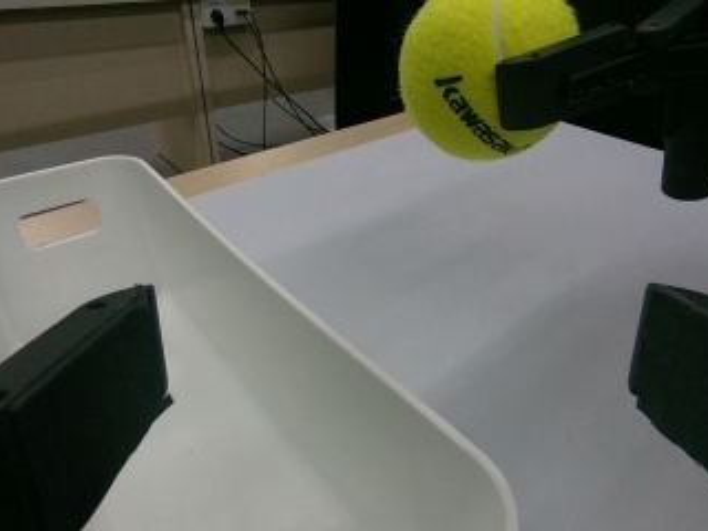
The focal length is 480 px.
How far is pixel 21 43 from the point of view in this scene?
123.9 centimetres

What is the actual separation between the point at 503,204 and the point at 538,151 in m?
0.17

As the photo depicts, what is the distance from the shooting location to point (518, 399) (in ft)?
0.86

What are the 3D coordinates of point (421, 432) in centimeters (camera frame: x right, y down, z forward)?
(2.0, 5.0, 14.3)

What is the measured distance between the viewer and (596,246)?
40.1cm

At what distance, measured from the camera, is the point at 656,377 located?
8.1cm

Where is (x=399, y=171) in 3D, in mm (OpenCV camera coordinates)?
(49, -100, 512)

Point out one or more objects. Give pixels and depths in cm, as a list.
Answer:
- ball (487, 71): 15.8 cm

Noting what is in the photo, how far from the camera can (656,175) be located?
1.753ft

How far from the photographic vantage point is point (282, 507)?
0.21 m

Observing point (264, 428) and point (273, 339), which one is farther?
point (264, 428)

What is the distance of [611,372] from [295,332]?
20.5 centimetres

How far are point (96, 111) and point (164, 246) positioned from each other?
1.34m

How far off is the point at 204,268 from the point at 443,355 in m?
0.15

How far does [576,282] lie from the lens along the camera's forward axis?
35.7cm

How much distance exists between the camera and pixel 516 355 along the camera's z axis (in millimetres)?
291

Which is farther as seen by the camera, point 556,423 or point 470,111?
point 556,423

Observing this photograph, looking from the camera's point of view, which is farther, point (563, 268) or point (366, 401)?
point (563, 268)
